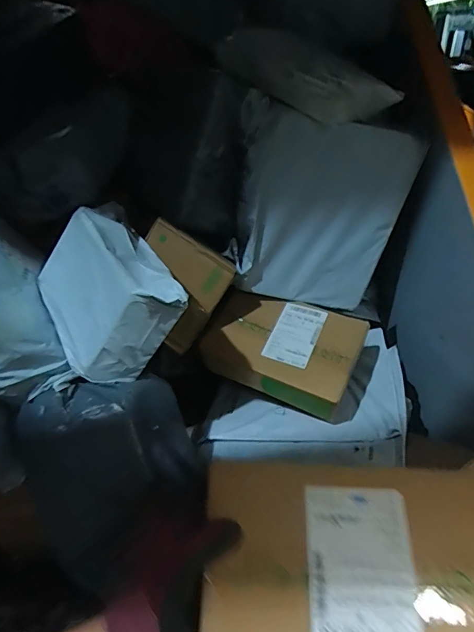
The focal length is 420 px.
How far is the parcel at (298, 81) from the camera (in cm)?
59.8
